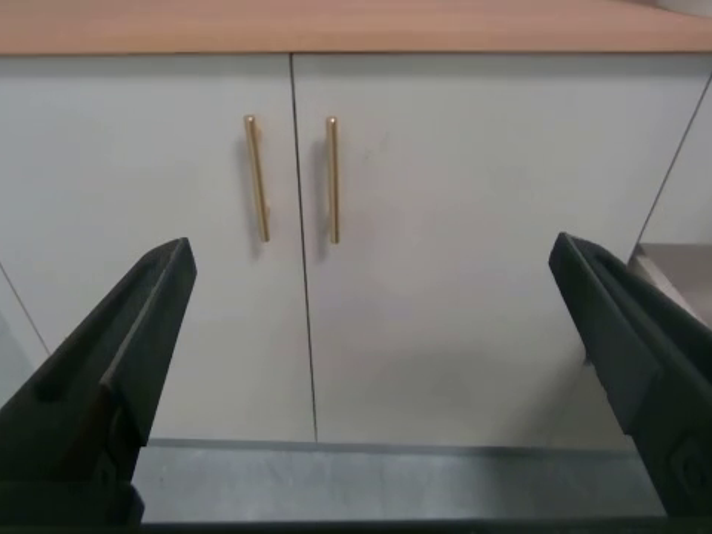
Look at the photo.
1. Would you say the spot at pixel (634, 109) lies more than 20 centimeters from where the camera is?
yes
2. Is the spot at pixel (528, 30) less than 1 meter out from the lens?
yes
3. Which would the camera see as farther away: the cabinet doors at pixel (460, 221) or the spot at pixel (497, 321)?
the spot at pixel (497, 321)
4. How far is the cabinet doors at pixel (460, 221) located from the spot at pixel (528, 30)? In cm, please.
around 21.0 centimeters
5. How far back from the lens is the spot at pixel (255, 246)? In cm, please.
around 59.2 centimeters
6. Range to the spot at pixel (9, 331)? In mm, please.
around 666 millimeters
